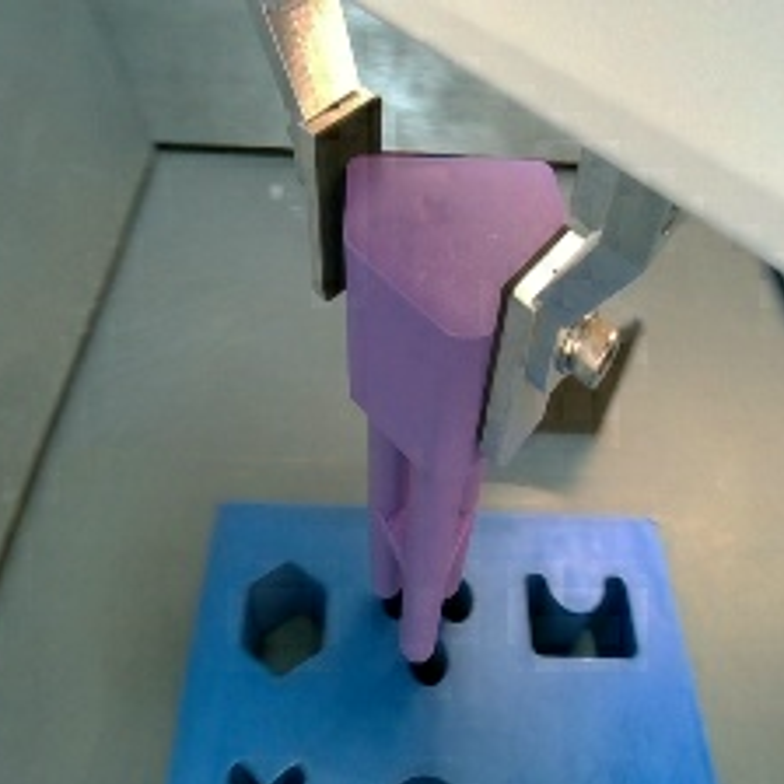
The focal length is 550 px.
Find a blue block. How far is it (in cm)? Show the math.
Pixel: (607, 754)
Edges: (183, 700), (694, 700)
Apparent span = 694 - 183 = 511 px
Physical span ≈ 22.4 cm
Distance from the camera = focal length * physical span / apparent span = 550 * 22.4 / 511 = 24.1 cm
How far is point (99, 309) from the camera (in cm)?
41.2
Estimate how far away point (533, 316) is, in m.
0.124
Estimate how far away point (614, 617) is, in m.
0.275
